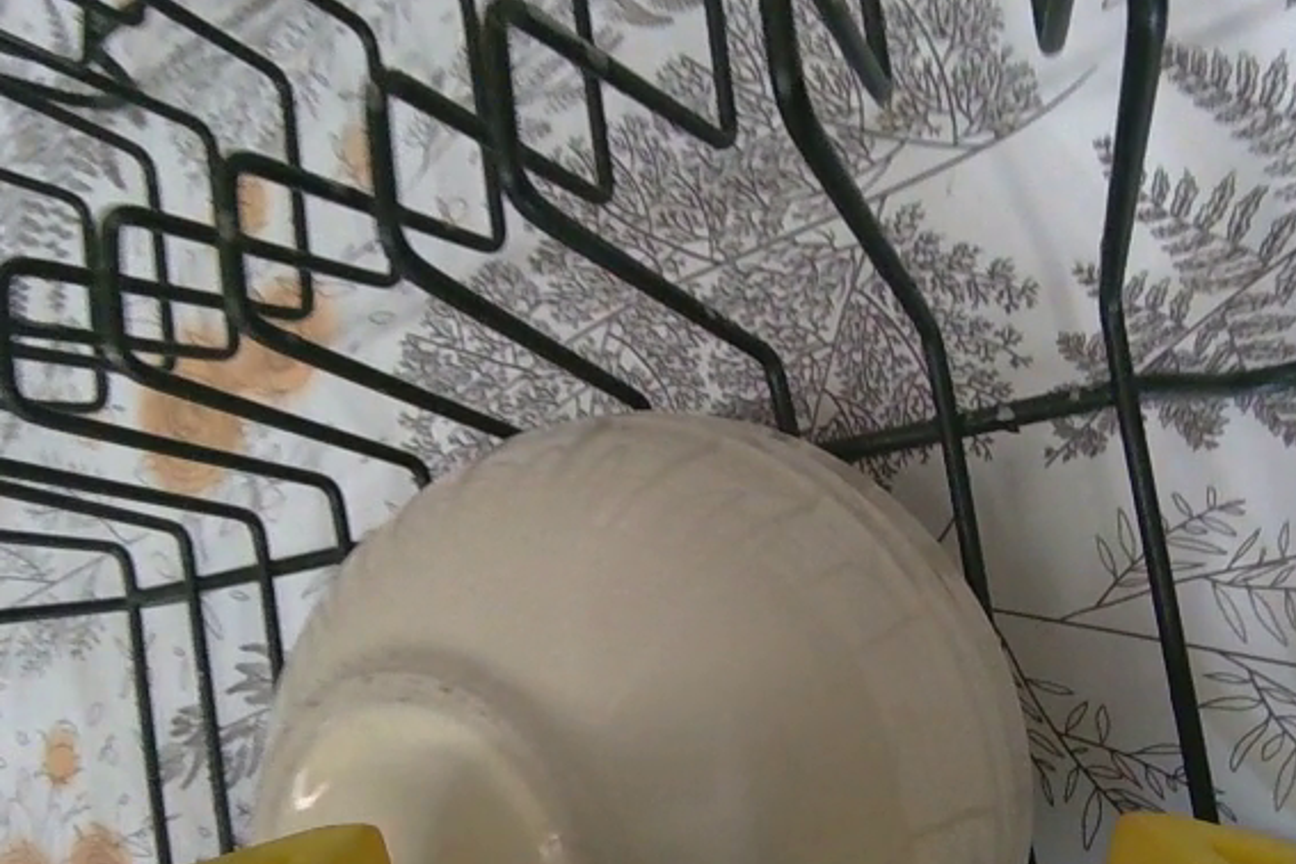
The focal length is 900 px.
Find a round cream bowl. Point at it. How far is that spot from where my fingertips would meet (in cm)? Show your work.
Where the fingertips would meet: at (749, 862), depth: about 9.3 cm
Round cream bowl: at (668, 712), depth: about 9.4 cm
Ahead = object depth - fingertip depth = 9.4 - 9.3 = 0.1 cm
Right of the fingertips: about -0.9 cm
Down from the fingertips: about -1.6 cm
Distance = sqrt(ahead^2 + right^2 + down^2) = sqrt(0.1^2 + (-0.9)^2 + (-1.6)^2) = 1.8 cm
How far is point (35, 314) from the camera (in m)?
0.276
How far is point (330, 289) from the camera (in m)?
0.224
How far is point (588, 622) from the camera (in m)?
0.098
